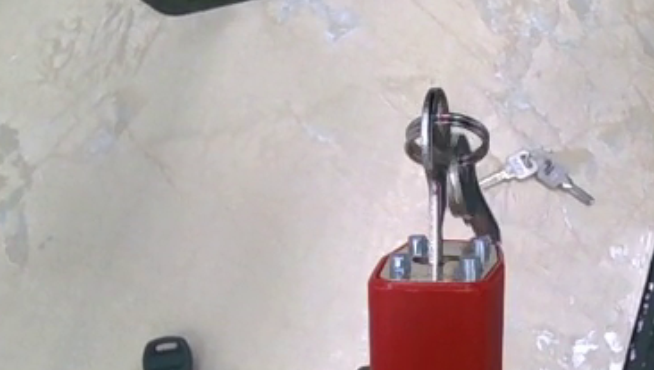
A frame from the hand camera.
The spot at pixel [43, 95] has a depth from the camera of 53.7 centimeters.
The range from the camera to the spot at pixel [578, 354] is 44.8 centimeters.
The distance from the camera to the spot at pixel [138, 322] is 47.8 centimeters.
